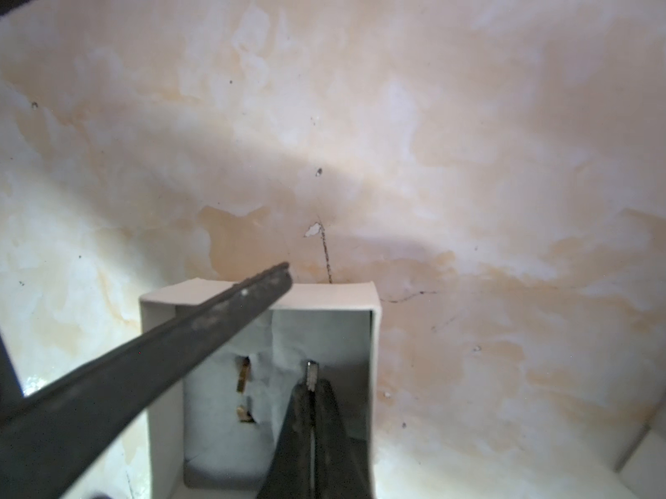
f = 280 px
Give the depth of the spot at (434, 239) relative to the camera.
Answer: 10.7 cm
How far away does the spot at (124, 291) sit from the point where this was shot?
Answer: 12.1 cm
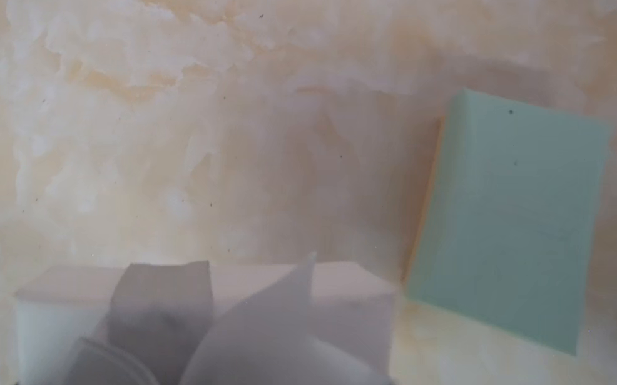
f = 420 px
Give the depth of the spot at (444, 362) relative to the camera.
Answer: 20.0 cm
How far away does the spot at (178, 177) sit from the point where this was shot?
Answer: 19.5 cm
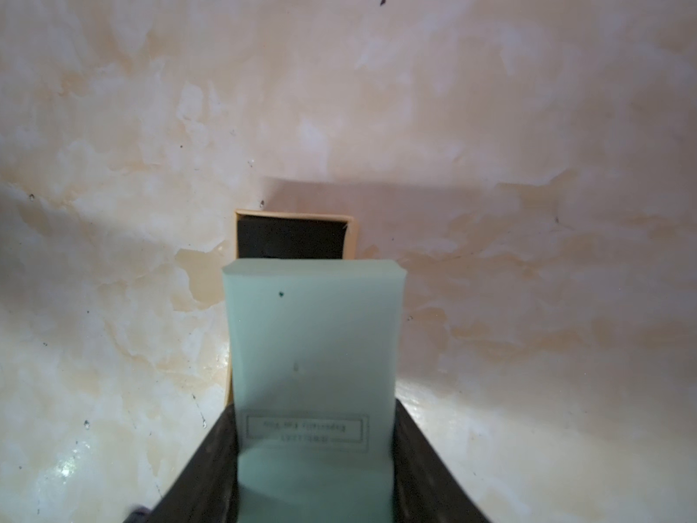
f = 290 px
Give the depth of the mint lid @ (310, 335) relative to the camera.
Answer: 8.0 cm
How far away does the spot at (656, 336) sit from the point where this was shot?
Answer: 13.0 cm
